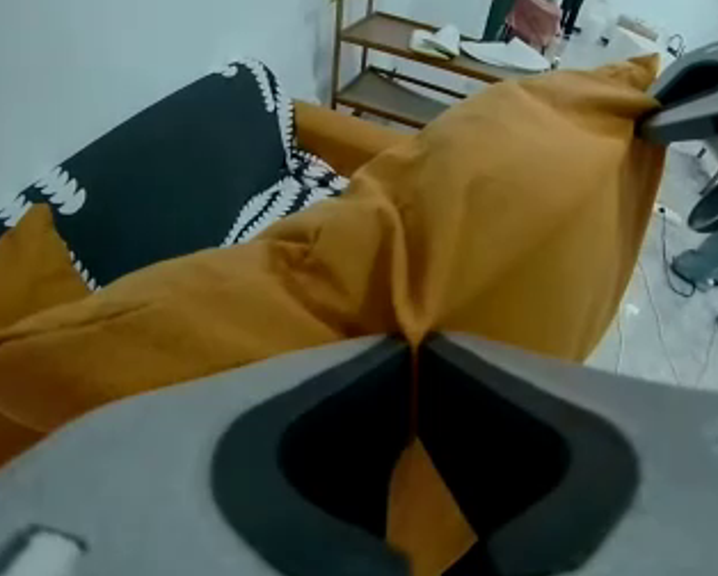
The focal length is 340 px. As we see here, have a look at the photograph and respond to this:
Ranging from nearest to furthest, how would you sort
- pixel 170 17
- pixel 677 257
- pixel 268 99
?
1. pixel 170 17
2. pixel 268 99
3. pixel 677 257

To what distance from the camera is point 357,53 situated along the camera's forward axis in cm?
109.9

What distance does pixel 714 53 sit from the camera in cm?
14.9

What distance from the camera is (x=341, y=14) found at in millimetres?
784

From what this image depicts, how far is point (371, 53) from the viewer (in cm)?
114.6

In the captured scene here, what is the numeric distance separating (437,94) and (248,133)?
0.82 meters

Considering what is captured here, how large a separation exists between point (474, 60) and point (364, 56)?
1.646 ft

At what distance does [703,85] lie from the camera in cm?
17.2

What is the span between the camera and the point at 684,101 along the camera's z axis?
16.8 centimetres

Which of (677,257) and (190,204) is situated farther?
(677,257)

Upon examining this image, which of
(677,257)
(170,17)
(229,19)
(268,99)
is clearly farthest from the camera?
(677,257)

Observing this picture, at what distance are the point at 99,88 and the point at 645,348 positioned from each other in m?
1.84

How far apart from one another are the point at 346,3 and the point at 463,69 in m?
0.42

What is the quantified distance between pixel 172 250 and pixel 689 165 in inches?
142.55

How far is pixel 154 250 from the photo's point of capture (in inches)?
23.56

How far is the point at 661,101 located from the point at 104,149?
28.35 inches

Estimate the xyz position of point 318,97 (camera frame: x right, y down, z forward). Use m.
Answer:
(-0.162, -0.664, 1.103)

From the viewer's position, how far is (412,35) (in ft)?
2.81

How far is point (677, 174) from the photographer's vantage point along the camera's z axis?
6.359ft

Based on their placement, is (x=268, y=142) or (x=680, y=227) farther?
(x=680, y=227)

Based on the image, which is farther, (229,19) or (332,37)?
(332,37)

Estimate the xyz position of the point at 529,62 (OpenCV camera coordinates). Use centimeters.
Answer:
(51.1, -65.8, 80.0)

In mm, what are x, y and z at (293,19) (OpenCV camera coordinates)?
(-208, -707, 750)
